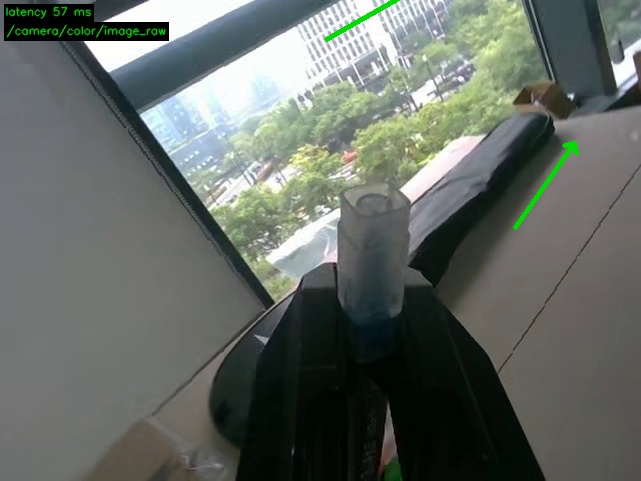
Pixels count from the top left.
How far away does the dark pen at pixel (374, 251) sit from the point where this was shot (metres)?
0.066
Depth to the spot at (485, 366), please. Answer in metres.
0.064
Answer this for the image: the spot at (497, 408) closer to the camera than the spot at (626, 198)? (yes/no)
yes
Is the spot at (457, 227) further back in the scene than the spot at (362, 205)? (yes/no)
yes
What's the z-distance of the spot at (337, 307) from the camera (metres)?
0.071
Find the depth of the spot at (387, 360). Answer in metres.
0.073
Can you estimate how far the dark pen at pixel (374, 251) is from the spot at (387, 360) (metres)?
0.022
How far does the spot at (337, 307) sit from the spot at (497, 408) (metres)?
0.030
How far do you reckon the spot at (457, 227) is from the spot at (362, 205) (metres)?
0.376
